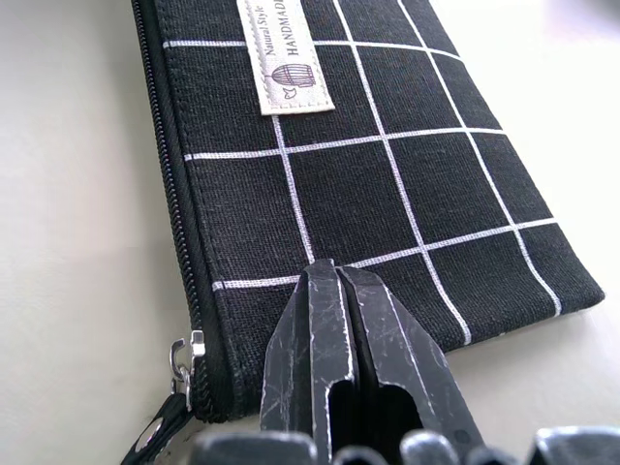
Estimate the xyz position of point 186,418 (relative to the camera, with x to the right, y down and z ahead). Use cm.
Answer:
(-2.8, 4.4, 9.0)

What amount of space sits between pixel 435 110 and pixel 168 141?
94mm

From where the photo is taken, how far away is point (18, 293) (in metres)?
0.100

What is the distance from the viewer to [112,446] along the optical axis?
0.089 metres

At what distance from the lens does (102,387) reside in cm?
9.5

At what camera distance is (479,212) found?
5.14 inches

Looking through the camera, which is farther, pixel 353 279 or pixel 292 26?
pixel 292 26

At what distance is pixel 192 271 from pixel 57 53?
3.94 inches

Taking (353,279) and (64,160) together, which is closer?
(353,279)

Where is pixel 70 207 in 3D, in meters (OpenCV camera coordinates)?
(-0.070, -0.007, 0.113)

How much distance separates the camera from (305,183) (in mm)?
114

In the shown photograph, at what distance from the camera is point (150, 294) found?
0.351ft

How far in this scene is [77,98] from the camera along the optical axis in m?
0.128

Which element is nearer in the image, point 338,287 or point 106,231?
point 338,287

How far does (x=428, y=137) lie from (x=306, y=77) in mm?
47

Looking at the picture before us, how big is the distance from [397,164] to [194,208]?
0.221 feet

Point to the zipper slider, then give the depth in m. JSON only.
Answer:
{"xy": [198, 343], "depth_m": 0.092}

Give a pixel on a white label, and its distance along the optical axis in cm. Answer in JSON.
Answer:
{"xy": [282, 57], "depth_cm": 12.7}

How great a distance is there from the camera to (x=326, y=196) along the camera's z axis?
11.6cm
